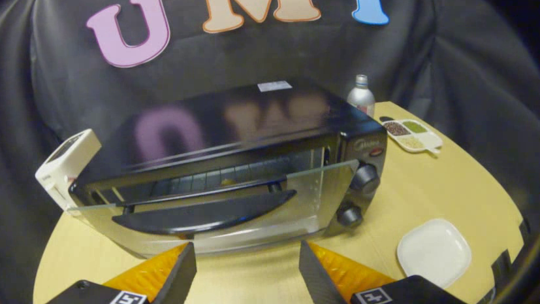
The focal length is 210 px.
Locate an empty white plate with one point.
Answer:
[433, 250]

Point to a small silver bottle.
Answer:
(361, 96)

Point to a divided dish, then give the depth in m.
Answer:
[412,135], 0.498 m

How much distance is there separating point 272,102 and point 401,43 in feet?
2.485

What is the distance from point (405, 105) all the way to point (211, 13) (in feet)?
2.867

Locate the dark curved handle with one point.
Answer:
(204, 212)

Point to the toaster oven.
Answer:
(232, 170)

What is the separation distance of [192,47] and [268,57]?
0.234 m

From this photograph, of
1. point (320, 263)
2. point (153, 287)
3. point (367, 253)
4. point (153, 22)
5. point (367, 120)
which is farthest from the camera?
point (153, 22)

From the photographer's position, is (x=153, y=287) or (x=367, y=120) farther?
(x=367, y=120)

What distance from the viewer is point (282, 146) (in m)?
0.184

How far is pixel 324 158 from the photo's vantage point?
22.0 cm

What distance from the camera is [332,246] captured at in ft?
0.928

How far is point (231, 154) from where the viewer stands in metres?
0.177

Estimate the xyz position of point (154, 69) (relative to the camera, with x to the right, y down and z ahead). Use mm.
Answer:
(-353, -305, 556)

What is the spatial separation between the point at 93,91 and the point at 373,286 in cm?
87.1

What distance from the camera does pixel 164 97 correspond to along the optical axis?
2.040ft

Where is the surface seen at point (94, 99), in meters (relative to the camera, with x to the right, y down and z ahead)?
(-0.614, -0.234, 0.550)

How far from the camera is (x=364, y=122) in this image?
201mm

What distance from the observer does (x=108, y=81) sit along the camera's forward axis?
0.532 meters

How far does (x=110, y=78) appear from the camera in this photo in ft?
1.734

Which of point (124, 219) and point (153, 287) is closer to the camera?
point (153, 287)
